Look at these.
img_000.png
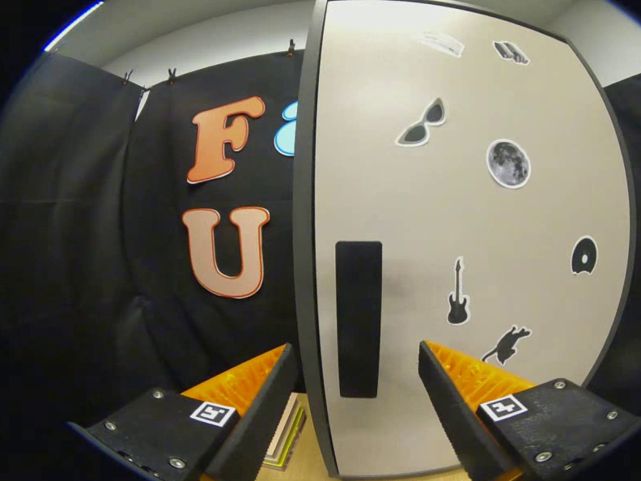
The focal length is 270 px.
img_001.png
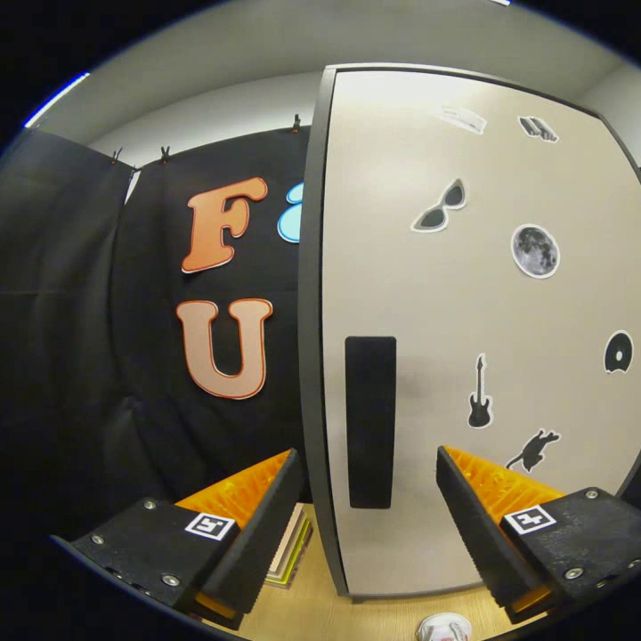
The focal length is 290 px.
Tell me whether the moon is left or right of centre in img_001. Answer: Right.
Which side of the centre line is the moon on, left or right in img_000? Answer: Right.
